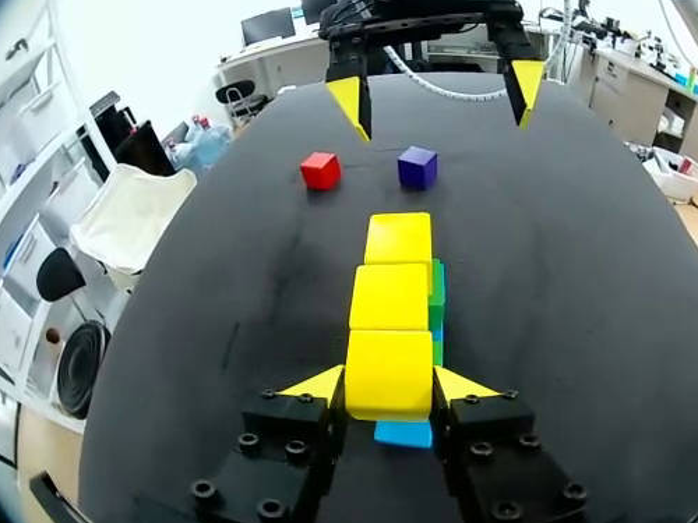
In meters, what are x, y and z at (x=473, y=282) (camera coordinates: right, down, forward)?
(0.095, 0.016, 0.211)

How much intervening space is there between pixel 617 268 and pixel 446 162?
0.221m

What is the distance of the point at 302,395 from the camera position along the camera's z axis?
0.275ft

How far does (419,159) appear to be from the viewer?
27.1 centimetres

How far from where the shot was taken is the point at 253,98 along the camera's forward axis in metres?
1.892

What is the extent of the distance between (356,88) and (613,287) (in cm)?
25.0

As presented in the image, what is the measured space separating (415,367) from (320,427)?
4.2 centimetres

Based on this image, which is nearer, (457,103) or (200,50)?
(457,103)

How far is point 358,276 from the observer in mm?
126

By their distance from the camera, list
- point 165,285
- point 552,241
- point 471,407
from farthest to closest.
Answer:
point 165,285, point 552,241, point 471,407

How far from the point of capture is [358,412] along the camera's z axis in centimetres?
9.6

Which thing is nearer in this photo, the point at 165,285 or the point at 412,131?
the point at 165,285

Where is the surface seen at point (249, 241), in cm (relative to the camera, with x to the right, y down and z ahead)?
(-10.4, -2.0, 29.3)

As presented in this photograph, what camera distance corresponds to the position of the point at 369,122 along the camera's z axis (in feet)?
0.508

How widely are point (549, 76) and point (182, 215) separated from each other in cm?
281.2

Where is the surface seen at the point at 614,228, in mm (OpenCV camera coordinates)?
(267, -34, 206)

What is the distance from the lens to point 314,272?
24.9 cm

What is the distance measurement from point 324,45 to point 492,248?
3161 millimetres

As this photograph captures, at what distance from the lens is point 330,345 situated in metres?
0.204

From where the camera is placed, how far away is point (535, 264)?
0.679ft

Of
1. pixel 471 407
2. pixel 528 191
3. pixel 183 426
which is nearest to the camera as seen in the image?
pixel 471 407

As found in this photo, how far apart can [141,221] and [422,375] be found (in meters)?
1.334

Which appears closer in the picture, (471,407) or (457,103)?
(471,407)
